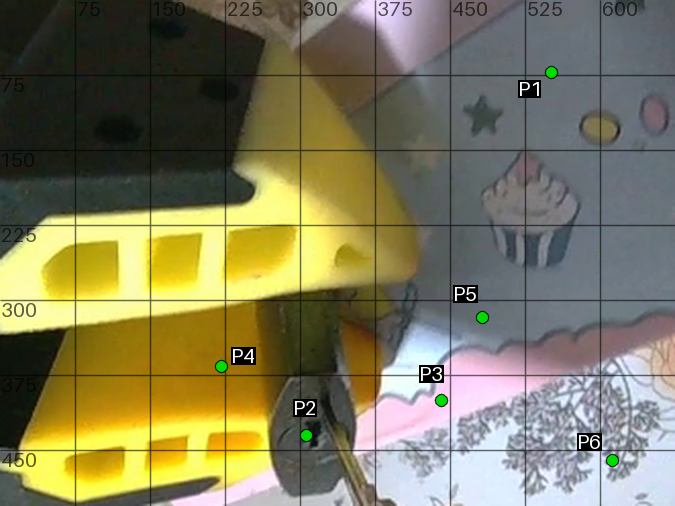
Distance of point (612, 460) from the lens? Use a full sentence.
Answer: Point (612, 460) lies at roughly 0.202 metres from the camera.
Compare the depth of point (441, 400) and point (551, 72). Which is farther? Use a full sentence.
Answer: Checking point (441, 400) against point (551, 72), the farther from the camera turns out to be point (441, 400).
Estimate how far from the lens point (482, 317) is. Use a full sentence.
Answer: Seen from the camera, point (482, 317) lies at a depth of 0.143 metres.
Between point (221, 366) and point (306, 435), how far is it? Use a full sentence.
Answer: The real-world distance between point (306, 435) and point (221, 366) is approximately 0.026 metres.
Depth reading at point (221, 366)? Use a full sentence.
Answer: The distance from the camera to point (221, 366) is 0.138 metres.
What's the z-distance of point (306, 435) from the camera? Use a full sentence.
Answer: The distance from the camera to point (306, 435) is 0.119 metres.
